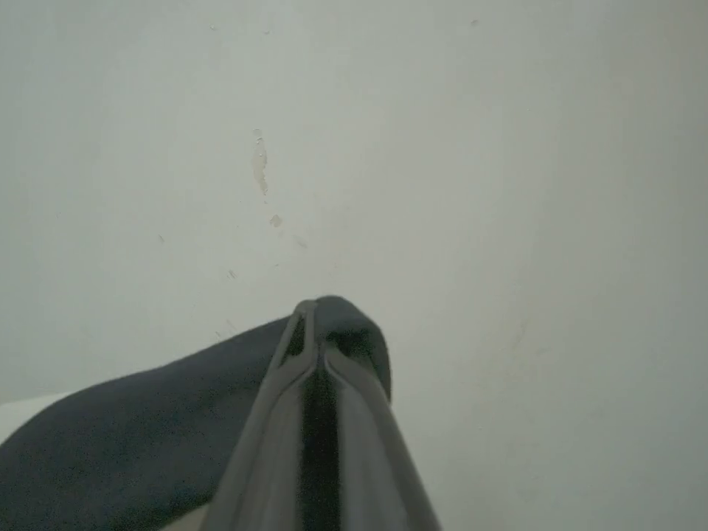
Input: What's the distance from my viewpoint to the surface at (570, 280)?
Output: 0.440 meters.
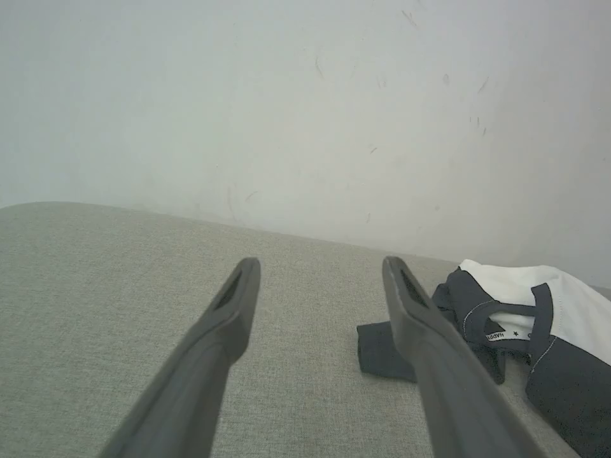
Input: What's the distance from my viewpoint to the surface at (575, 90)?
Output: 0.470 meters.
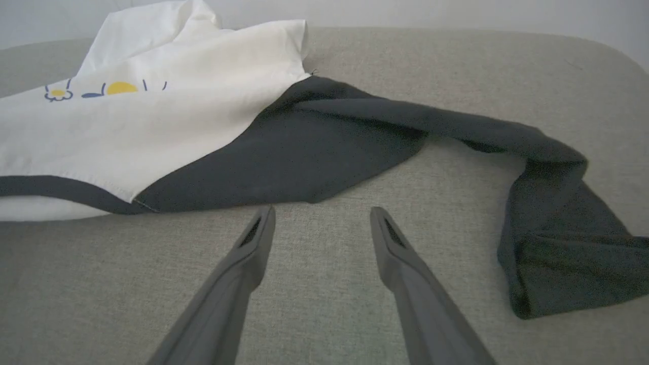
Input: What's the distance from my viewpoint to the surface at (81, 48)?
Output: 0.345 meters.
